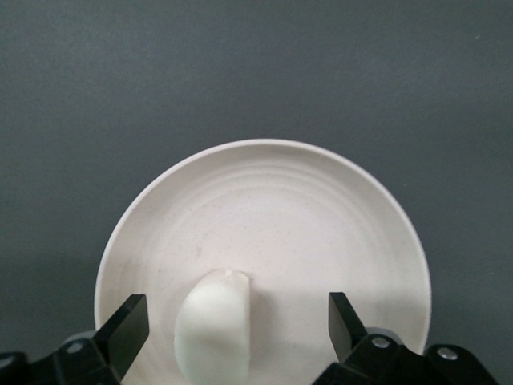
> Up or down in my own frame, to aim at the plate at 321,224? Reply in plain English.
It has to go up to point at the plate at 321,224.
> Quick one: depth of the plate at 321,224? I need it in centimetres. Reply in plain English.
It's roughly 20cm from the lens.
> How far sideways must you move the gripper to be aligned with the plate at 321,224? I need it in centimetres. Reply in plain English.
That's 5cm to the right.
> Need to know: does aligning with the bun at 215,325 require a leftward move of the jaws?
Yes
